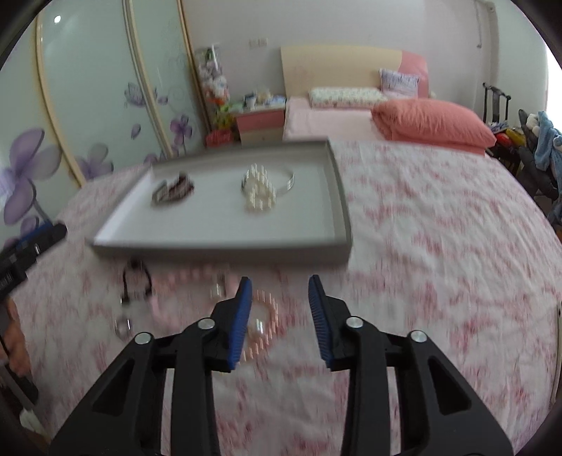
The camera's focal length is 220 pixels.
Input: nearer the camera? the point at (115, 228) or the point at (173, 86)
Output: The point at (115, 228).
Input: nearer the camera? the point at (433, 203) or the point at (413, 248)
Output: The point at (413, 248).
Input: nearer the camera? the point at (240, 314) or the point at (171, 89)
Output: The point at (240, 314).
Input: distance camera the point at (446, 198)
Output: 22.7 centimeters.
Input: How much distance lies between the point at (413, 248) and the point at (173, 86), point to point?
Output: 201.0 centimeters.
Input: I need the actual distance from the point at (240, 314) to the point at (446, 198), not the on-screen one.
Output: 28.9 centimeters.
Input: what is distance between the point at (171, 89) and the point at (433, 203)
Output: 195.5 centimeters.
